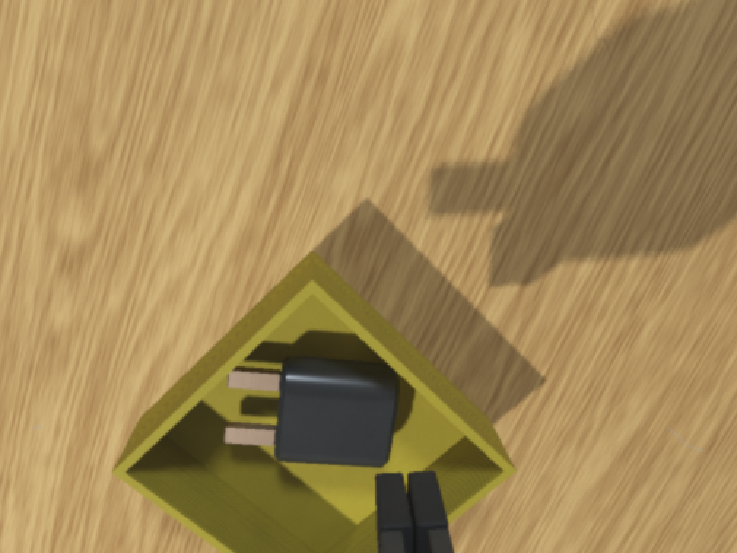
At what distance from the camera does the tray at (x=298, y=501) appear, in mm? No need to be exact. Just the number.
=> 233
Give the 3D distance separating the plug at (x=323, y=410) and the spot at (x=228, y=188). Give it in mm. No need to be exact. Just the number.
=> 80
What depth would a depth sensor at the camera report for the spot at (x=254, y=501), in mm? No need to be exact. Just the number.
=> 231
Measured from the camera, is the spot at (x=702, y=361) farther than the spot at (x=28, y=298)?
=> yes
Camera-to-plug at (x=323, y=410) range, in mm? No need to be exact. Just the number.
=> 199
